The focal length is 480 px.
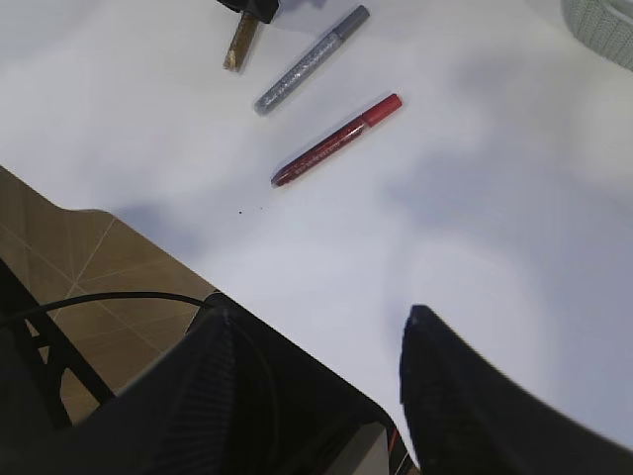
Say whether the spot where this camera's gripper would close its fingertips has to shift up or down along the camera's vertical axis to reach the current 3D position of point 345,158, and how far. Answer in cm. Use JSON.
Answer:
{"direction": "up", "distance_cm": 7.7}

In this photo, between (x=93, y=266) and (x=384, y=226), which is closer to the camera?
(x=384, y=226)

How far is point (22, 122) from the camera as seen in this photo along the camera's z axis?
521 mm

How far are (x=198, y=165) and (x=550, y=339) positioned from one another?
33.1 cm

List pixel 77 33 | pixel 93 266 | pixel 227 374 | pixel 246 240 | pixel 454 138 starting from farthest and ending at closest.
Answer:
pixel 93 266, pixel 77 33, pixel 246 240, pixel 454 138, pixel 227 374

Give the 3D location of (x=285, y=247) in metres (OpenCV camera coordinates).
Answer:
(-0.029, 0.025, 0.423)

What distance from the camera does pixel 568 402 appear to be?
0.351 meters

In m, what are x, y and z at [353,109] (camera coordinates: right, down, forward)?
(0.031, -0.096, 0.424)

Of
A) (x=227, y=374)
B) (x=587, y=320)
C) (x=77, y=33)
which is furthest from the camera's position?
(x=77, y=33)

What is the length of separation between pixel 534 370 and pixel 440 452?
31.0 cm

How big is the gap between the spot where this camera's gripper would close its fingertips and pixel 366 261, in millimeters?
285

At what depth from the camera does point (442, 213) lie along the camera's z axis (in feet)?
1.286

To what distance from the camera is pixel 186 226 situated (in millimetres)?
452

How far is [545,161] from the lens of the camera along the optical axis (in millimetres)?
378

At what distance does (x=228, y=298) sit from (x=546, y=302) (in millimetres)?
272

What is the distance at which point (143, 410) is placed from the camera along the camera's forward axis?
76 millimetres

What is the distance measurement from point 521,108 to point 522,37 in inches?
2.35

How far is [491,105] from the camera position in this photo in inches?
15.52

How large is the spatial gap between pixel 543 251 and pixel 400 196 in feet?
0.381

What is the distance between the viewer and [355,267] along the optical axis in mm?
405

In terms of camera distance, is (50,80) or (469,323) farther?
(50,80)

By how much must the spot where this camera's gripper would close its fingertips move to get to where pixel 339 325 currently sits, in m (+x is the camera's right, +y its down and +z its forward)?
(0.019, 0.063, 0.281)

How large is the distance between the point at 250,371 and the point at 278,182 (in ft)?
0.682

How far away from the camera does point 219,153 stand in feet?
1.487

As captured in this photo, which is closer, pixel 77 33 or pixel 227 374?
pixel 227 374

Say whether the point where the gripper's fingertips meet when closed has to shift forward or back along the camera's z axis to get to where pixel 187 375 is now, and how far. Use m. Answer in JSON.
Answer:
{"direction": "back", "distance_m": 0.035}

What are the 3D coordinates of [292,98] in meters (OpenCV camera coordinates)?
(-0.024, -0.109, 0.441)
